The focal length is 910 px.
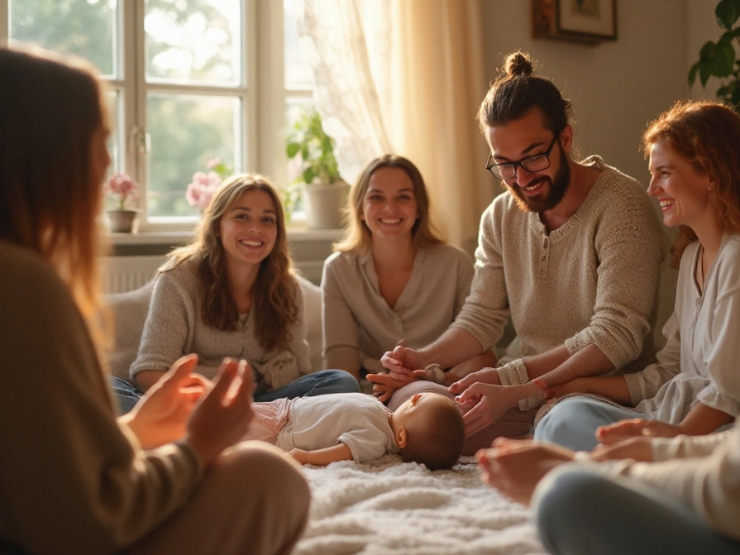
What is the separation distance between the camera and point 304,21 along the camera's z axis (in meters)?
3.34

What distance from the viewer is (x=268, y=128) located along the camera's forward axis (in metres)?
3.78

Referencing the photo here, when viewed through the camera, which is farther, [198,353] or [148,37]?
[148,37]

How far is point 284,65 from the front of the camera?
12.3 feet

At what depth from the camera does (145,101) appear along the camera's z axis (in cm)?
357

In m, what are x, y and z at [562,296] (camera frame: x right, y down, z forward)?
(0.53, 0.05, 2.47)

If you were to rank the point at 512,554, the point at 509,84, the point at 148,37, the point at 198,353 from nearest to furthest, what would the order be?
the point at 512,554 < the point at 509,84 < the point at 198,353 < the point at 148,37

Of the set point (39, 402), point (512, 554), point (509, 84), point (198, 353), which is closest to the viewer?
point (39, 402)

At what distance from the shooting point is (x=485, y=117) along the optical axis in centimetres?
241

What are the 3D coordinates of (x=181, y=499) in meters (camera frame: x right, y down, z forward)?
(-0.23, 0.28, 1.15)

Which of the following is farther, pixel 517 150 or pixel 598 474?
pixel 517 150

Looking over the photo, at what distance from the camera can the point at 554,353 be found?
2.35m

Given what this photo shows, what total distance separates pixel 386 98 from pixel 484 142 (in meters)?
0.43

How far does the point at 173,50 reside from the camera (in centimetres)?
362

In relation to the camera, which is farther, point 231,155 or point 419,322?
point 231,155

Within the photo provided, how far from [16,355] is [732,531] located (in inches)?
31.7

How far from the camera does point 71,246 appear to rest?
1169mm

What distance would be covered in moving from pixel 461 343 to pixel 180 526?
1623 mm

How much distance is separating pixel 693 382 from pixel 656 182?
0.46 meters

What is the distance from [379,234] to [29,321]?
208 centimetres

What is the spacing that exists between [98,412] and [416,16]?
266 centimetres

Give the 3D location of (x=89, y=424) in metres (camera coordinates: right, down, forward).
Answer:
(-0.31, 0.17, 1.05)

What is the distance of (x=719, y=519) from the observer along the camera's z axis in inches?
38.7
